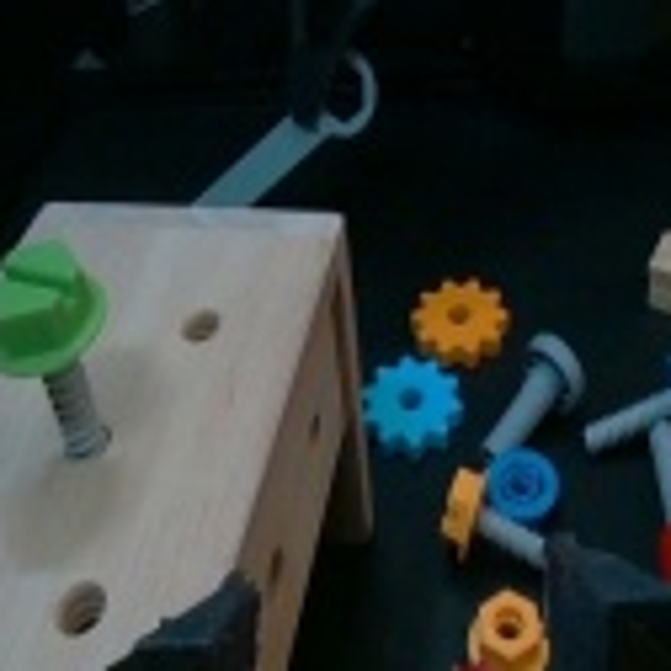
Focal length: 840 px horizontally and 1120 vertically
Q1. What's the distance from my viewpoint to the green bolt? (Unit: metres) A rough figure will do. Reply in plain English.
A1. It's 0.21 m away.

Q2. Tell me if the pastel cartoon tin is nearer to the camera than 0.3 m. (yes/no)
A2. I don't see the pastel cartoon tin anywhere in the frame.

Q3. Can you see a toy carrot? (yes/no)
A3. No.

